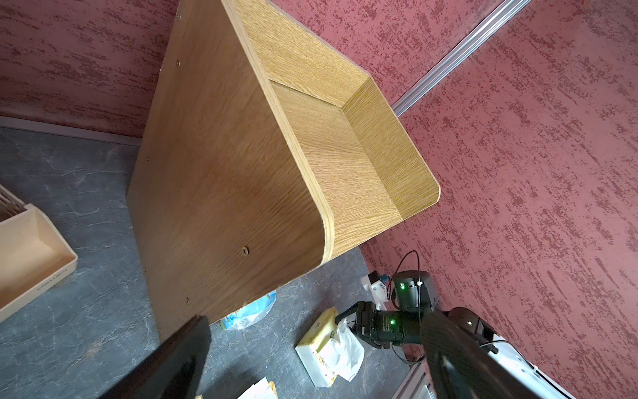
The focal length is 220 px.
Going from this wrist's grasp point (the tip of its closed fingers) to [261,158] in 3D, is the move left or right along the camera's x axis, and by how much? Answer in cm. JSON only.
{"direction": "left", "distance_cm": 3.9}

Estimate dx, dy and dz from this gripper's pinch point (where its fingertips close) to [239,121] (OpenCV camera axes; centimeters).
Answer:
(-5.9, -10.4, 7.4)

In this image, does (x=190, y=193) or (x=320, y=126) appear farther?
(x=320, y=126)

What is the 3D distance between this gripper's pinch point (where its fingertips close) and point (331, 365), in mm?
483

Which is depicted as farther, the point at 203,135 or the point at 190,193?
the point at 190,193

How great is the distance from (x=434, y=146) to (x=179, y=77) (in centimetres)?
73.4

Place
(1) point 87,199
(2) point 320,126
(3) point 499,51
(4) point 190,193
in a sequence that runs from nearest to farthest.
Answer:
1. (4) point 190,193
2. (2) point 320,126
3. (1) point 87,199
4. (3) point 499,51

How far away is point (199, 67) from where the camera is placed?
0.199 m

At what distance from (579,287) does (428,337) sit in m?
0.738

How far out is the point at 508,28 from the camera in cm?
61.6

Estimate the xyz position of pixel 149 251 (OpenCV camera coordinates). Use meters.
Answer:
(-0.265, 0.079, 0.354)

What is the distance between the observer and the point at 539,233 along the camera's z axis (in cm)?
57.3

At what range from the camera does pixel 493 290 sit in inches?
24.96

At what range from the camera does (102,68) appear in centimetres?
37.3

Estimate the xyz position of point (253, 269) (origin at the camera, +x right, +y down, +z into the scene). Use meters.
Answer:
(-0.050, 0.053, 0.175)

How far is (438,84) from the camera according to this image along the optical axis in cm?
73.1

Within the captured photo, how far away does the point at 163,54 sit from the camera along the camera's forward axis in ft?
1.280

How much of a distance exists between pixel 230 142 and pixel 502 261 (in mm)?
762

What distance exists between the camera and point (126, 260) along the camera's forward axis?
37.9 centimetres

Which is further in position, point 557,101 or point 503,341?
point 557,101

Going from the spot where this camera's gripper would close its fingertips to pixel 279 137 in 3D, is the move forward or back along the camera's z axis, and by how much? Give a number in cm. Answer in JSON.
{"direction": "forward", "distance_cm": 4.8}

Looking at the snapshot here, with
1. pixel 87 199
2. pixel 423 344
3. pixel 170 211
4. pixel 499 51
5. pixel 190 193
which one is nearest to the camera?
pixel 423 344

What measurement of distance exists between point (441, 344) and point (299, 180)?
0.098 metres

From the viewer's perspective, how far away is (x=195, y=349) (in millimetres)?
85

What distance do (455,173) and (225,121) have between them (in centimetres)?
72.4

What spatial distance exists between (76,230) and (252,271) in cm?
38.0

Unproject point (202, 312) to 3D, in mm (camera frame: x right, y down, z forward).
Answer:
(-126, 118, 246)
